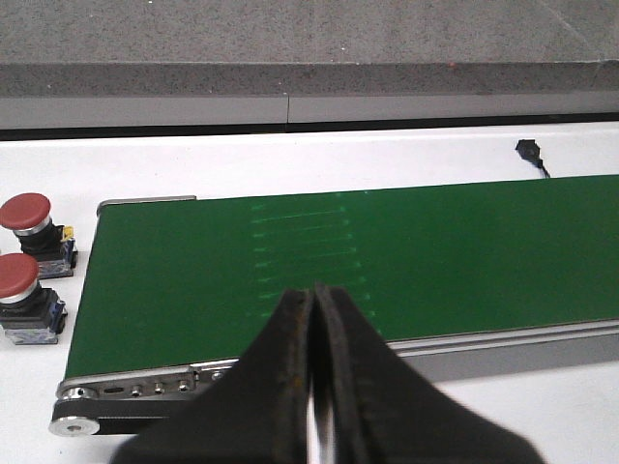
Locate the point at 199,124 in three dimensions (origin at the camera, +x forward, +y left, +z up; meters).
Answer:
(0.574, 0.134, 0.104)

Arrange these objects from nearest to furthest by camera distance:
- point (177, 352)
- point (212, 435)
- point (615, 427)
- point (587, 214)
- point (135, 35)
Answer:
point (212, 435), point (177, 352), point (615, 427), point (587, 214), point (135, 35)

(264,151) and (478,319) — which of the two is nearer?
(478,319)

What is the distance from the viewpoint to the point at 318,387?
110 mm

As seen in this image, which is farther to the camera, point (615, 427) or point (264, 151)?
point (264, 151)

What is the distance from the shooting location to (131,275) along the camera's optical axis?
345 mm

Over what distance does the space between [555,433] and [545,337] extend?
7.3 cm

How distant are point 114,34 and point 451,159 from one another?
414 millimetres

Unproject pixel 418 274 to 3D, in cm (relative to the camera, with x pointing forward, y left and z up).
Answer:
(36.1, -8.2, -4.8)

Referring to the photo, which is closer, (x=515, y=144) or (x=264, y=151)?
(x=264, y=151)

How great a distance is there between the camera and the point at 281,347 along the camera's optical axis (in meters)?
0.085

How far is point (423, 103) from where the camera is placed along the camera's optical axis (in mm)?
591

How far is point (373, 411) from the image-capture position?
66mm

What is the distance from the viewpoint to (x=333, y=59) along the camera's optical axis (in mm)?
530

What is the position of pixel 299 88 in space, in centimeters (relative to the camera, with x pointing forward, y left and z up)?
(54.5, 1.3, 14.0)

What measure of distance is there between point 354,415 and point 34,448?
34.6 cm

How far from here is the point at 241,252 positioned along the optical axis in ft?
1.199

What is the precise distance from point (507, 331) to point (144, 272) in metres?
0.262

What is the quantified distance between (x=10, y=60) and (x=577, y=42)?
0.653 meters

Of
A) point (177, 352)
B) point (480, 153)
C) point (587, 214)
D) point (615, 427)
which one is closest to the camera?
point (177, 352)

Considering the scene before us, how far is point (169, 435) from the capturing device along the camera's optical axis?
5.9 centimetres

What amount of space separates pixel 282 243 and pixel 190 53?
0.266 m

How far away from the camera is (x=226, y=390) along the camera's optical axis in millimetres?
72
